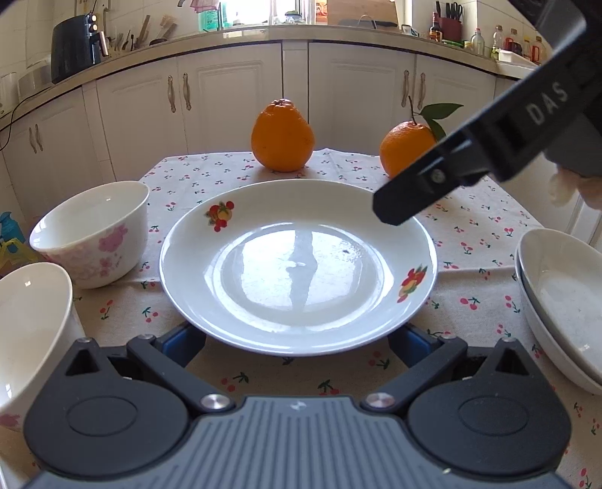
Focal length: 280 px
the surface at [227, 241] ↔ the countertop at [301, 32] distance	0.84 metres
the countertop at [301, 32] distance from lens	0.68 metres
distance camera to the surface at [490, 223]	0.27 metres
